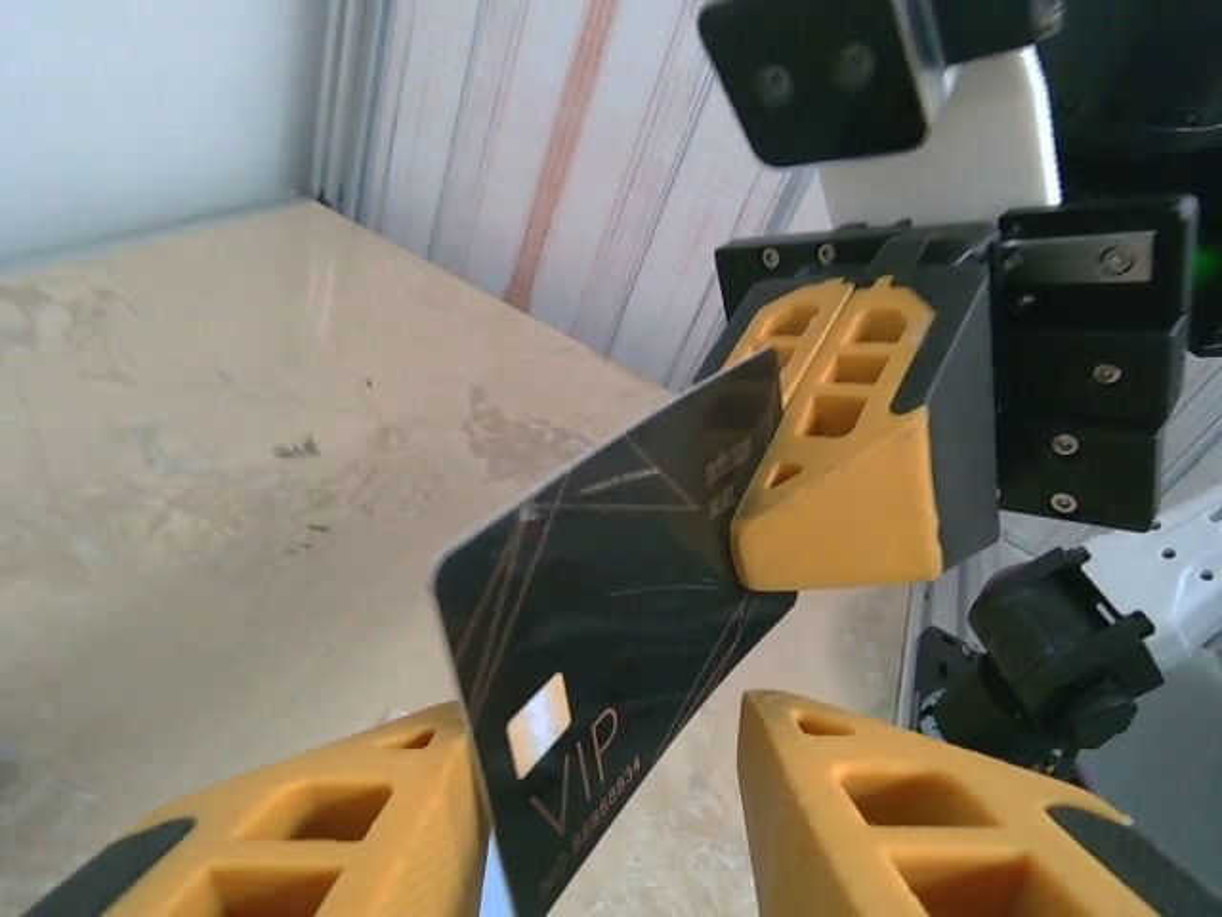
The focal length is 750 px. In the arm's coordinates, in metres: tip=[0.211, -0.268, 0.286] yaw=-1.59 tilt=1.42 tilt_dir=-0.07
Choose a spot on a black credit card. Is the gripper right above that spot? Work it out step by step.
Black credit card: at (611, 612)
Going straight down, the gripper lands at: (595, 751)
Error right in the picture ≈ -0.002 m
Error up in the picture ≈ 0.013 m
Picture right, in the arm's axes = (cos(yaw), sin(yaw)) = (cos(-1.59), sin(-1.59)) = (-0.019, -1.000)
Picture up, in the arm's axes = (-sin(yaw), cos(yaw)) = (1.000, -0.019)
Move = error right * picture right + error up * picture up = -0.002 * (-0.019, -1.000) + 0.013 * (1.000, -0.019) = (0.013, 0.002) m
New position = tip + move = (0.211, -0.268) + (0.013, 0.002) = (0.224, -0.266) m
Length of the move = sqrt(0.013^2 + 0.002^2) = 0.013 m
Lined up (within 0.02 m)? 0.013 < 0.02, so yes
